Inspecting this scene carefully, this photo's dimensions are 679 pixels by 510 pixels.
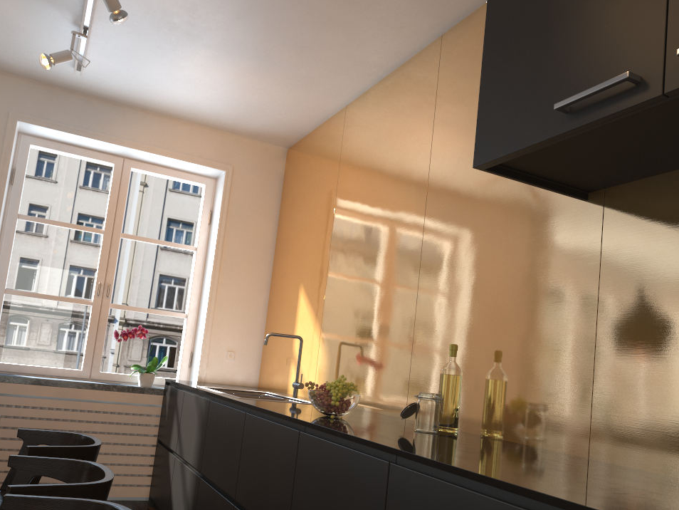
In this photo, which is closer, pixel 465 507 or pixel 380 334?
pixel 465 507

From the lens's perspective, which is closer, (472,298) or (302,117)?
(472,298)

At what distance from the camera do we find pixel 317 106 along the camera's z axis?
424cm

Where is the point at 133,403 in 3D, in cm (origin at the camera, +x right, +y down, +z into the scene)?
(-149, 108, 451)

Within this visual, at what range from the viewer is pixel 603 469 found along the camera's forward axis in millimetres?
1664

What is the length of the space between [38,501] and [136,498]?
315 cm

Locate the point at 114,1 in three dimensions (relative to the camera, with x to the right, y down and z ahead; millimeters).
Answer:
(-993, -1118, 2870)

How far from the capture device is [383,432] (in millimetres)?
2044

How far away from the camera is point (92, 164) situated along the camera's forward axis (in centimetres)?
5330

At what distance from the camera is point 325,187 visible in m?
4.25

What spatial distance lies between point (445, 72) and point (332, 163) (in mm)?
1254

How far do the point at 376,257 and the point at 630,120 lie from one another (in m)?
1.95

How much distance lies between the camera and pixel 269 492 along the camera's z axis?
7.72ft

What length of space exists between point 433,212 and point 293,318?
66.6 inches

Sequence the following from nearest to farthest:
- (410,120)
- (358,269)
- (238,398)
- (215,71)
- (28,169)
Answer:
(238,398)
(410,120)
(358,269)
(215,71)
(28,169)

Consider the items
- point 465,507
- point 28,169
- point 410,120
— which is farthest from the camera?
point 28,169

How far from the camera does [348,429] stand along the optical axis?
2.03m

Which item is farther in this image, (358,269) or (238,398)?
(358,269)

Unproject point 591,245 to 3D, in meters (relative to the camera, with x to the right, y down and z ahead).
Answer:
(0.83, -0.03, 2.08)

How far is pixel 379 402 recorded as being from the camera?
3111mm

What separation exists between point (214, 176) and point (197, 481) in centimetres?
254

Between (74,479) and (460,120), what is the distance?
2.17 meters

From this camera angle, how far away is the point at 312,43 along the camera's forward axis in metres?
3.45
